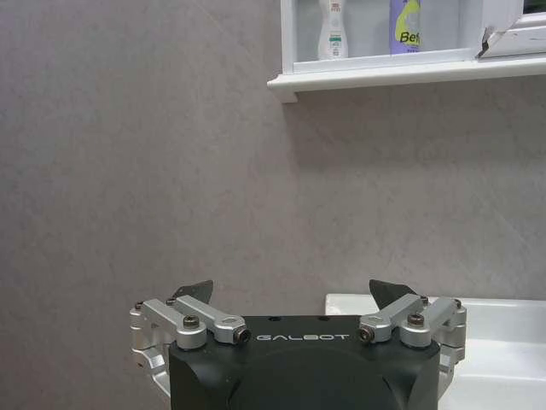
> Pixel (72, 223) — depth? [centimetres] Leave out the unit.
73.6
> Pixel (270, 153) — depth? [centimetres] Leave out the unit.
63.5
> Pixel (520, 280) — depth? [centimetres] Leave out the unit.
58.2
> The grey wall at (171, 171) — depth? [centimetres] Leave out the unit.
67.9
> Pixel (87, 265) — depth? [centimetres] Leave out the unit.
74.4
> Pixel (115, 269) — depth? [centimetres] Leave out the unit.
73.3
